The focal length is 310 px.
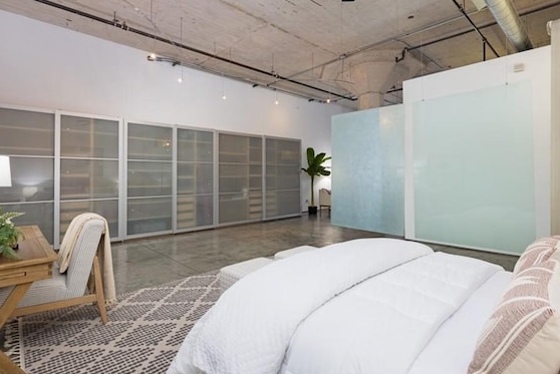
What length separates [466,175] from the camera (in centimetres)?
437

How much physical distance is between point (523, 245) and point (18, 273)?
5.01 metres

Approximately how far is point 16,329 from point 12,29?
4.36m

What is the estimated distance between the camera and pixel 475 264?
6.27 feet

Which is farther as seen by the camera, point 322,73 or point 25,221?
point 322,73

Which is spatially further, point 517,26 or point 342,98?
point 342,98

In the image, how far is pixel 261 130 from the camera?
25.3 ft

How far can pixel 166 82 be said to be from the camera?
19.5ft

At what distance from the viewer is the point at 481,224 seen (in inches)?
168

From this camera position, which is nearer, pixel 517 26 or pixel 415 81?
pixel 517 26

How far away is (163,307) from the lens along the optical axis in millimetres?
2636

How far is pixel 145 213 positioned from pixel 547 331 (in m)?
5.65

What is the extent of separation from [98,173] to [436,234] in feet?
17.7

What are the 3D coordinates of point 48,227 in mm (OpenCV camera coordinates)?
(-3419, 592, 4538)

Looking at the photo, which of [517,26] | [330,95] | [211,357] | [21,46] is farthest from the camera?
[330,95]

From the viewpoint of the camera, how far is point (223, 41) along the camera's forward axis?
5259mm

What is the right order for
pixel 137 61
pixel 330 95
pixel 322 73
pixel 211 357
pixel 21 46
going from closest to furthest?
1. pixel 211 357
2. pixel 21 46
3. pixel 137 61
4. pixel 322 73
5. pixel 330 95

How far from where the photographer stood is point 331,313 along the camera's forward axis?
1.25 metres

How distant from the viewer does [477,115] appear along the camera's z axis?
167 inches

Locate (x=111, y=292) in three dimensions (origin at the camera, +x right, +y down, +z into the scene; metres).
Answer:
(-1.38, 0.86, 2.53)

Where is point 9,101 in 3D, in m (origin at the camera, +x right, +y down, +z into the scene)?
(-3.89, -1.23, 4.39)

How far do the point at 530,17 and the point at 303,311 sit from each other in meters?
5.86

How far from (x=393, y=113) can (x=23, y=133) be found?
5.62 m
